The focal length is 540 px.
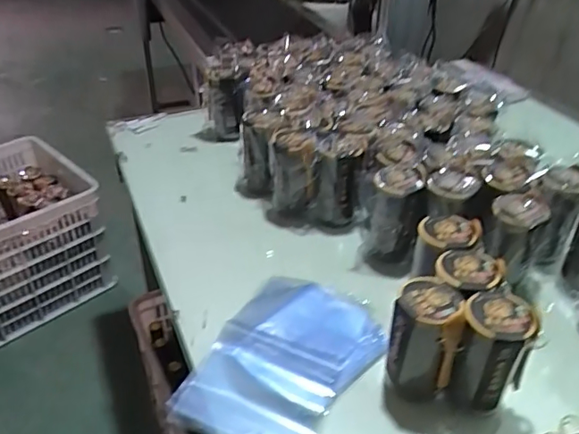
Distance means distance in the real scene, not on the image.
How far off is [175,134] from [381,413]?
26.97 inches

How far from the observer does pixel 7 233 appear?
1.27 metres

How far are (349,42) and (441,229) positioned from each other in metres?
0.59

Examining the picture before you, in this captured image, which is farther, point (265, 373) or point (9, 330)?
point (9, 330)

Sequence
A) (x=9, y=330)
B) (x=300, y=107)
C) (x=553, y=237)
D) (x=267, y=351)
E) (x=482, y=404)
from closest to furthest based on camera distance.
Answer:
(x=482, y=404) < (x=267, y=351) < (x=553, y=237) < (x=300, y=107) < (x=9, y=330)

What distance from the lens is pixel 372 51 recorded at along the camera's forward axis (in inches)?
43.05

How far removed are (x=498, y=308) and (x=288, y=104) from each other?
49.9 centimetres

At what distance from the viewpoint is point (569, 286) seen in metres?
0.76

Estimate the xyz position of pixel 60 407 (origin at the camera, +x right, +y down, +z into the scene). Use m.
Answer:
(-0.537, 0.447, 1.239)

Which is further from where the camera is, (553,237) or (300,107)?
(300,107)

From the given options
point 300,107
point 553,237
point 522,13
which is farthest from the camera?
point 522,13

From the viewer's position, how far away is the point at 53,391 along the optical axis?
1271 mm

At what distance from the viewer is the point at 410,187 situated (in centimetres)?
72.7

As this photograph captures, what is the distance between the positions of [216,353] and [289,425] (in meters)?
0.13

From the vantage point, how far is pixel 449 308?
0.55 meters

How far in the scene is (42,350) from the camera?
1362mm

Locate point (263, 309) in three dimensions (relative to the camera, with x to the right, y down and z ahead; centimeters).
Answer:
(-3.5, 12.0, 69.8)

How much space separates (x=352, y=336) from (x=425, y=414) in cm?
12.5

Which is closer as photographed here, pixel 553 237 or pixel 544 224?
pixel 544 224

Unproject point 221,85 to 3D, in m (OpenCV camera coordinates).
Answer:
(-0.126, -0.243, 0.995)

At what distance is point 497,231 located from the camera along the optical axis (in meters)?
0.69

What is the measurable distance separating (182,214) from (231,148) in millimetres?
201

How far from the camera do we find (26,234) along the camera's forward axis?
51.36 inches
